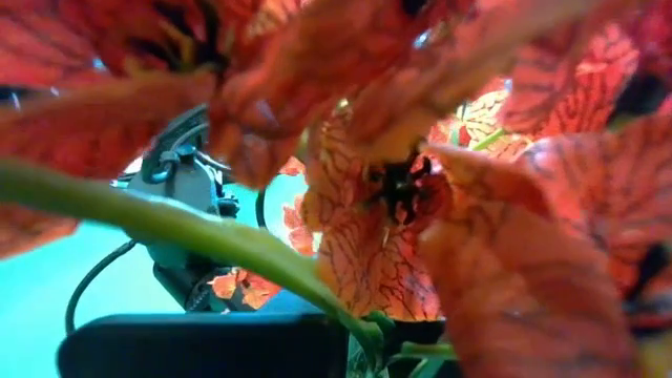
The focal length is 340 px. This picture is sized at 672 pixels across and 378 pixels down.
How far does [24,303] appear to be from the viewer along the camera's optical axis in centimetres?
40.0

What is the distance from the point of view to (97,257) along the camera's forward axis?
0.46 meters

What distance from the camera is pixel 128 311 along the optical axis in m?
0.40

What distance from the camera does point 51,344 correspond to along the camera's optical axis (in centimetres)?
36.6

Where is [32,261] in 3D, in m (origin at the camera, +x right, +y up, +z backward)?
(-0.399, -0.099, -0.445)

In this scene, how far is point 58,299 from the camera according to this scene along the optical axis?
1.335 feet

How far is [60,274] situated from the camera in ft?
1.43

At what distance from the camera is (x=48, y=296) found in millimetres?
410

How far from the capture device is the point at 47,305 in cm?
40.1

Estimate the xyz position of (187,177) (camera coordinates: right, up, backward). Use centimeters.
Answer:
(-10.7, 0.7, -24.8)

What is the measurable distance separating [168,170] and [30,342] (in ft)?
0.98

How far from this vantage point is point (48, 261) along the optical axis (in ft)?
1.47

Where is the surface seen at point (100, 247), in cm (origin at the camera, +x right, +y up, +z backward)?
(-32.9, -8.5, -47.4)
